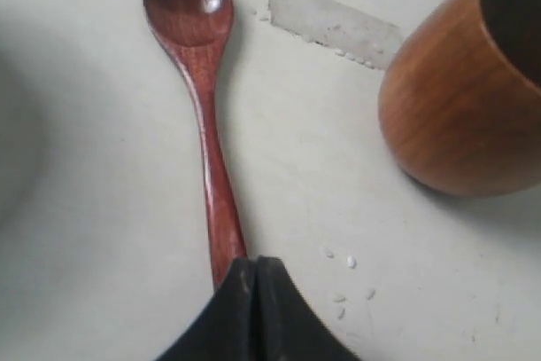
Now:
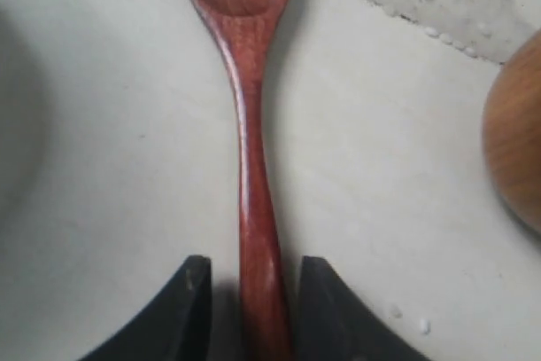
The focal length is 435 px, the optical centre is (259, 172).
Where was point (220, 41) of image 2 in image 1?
[180, 65]
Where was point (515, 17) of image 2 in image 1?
[400, 38]
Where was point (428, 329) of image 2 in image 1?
[354, 264]
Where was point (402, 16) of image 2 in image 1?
[316, 42]
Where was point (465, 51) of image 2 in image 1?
[365, 64]
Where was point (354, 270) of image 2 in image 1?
[296, 227]
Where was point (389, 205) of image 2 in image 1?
[318, 177]
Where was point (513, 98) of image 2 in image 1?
[390, 86]
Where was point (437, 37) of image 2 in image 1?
[344, 55]
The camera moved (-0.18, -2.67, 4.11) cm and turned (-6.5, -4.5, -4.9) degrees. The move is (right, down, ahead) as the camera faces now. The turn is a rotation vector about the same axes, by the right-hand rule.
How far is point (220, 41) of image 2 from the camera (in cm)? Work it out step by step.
Match in image 1: (180, 65)
Lens distortion: small
Corrected for the turn = (180, 65) rotated by (6.5, 4.5, 4.9) degrees = (224, 7)
Parallax in y = 7 - 41 = -34 px
Pixels from centre = 7 - 172 = -165 px
Depth = (focal length * move down - pixels from centre * move ahead) / parallax = (435 * (-2.67) - (-165) * 4.11) / (-34) = (-1161.45 - (-678.15)) / (-34) = -483.3 / (-34) = 14.2 cm
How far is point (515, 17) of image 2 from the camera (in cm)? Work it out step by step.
Match in image 1: (400, 38)
Lens distortion: small
Corrected for the turn = (400, 38) rotated by (6.5, 4.5, 4.9) degrees = (460, -8)
Parallax in x = 460 - 515 = -55 px
Pixels from centre = 460 - 259 = 201 px
Depth = (focal length * move right - pixels from centre * move ahead) / parallax = (435 * (-0.18) - 201 * 4.11) / (-55) = (-78.3 - 826.11) / (-55) = -904.41 / (-55) = 16.4 cm
